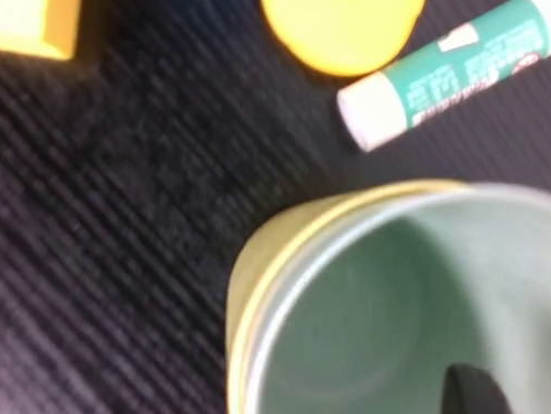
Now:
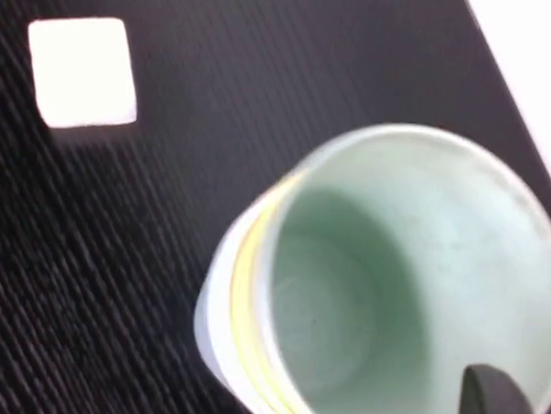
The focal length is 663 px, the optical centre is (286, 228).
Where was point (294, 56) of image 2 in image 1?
out of view
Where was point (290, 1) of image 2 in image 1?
out of view
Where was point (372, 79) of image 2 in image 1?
out of view
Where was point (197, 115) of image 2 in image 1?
out of view
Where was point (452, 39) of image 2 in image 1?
out of view
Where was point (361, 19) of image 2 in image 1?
out of view
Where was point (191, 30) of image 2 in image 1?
out of view
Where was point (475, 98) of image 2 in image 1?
out of view
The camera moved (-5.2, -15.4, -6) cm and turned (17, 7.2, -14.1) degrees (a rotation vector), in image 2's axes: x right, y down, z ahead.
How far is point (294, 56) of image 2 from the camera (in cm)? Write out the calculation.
Same point in image 1: out of view, so can't triangulate
Depth by eye ≈ 34.0 cm
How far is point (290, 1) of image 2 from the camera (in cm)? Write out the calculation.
Same point in image 1: out of view, so can't triangulate
Depth by eye ≈ 34.6 cm
